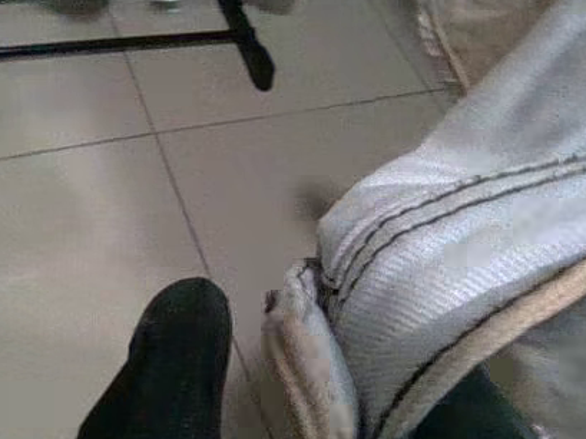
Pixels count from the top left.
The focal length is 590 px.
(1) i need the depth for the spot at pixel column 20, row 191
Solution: 0.793 m
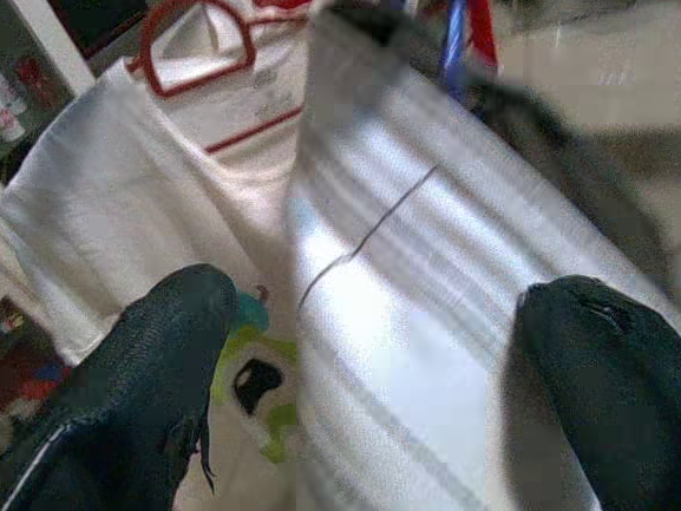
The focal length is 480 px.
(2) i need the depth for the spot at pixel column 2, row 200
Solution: 0.349 m
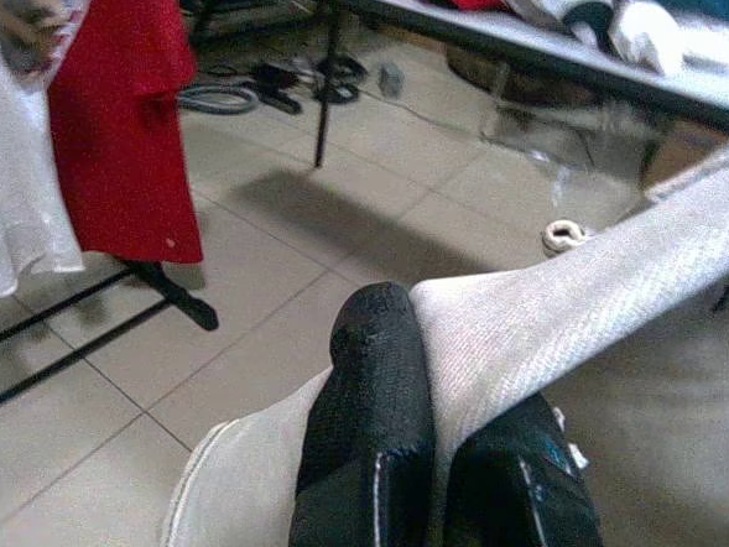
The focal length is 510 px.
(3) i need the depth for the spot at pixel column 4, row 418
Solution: 0.875 m
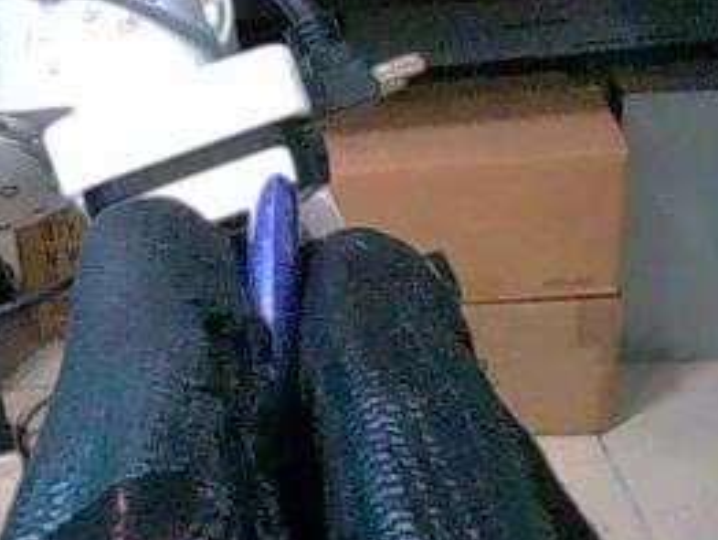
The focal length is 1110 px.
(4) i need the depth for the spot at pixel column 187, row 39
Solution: 0.271 m
